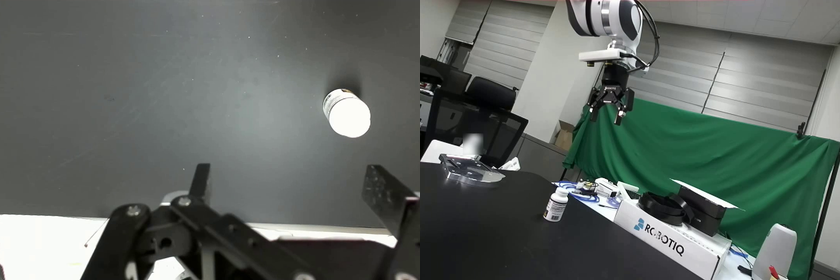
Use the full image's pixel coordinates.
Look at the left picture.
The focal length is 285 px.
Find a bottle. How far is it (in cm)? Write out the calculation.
Location: (347, 113)
Edges: (332, 128), (360, 98)
Size in the image = sqrt((360 - 332)**2 + (128 - 98)**2) = 41 px
Actual size ~ 5.6 cm
Depth = focal length * actual size / size in the image = 285 * 5.6 / 41 = 38.9 cm
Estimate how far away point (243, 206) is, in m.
0.60
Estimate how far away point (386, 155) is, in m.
0.52
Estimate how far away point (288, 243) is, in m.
0.10
